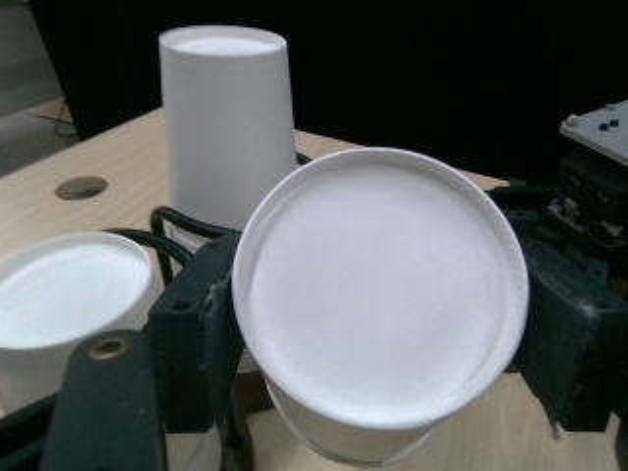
Operator: distance from camera to the point at (132,371)?
Options: 0.062 meters | 0.034 meters
Robot: 0.062 meters
Operator: distance from camera to the point at (97,252)?
Options: 0.148 meters | 0.277 meters | 0.079 meters
Robot: 0.148 meters
Operator: distance from camera to the point at (324,432)?
Options: 0.163 meters | 0.079 meters
Robot: 0.079 meters
Operator: distance from camera to the point at (224,112)?
Options: 0.177 meters | 0.331 meters | 0.050 meters | 0.094 meters
Robot: 0.177 meters
Operator: distance from camera to the point at (246,366)?
Options: 0.266 meters | 0.166 meters
Robot: 0.266 meters
Operator: distance from camera to the point at (507,440)?
Options: 0.253 meters | 0.532 meters
Robot: 0.253 meters
Operator: How far is the point at (438,299) from where the picture was taken?
Options: 0.078 meters | 0.019 meters | 0.039 meters | 0.158 meters
Robot: 0.078 meters
Operator: what is distance between the point at (438,299) and the point at (132,371)
Options: 0.052 meters | 0.191 meters | 0.100 meters
Robot: 0.052 meters
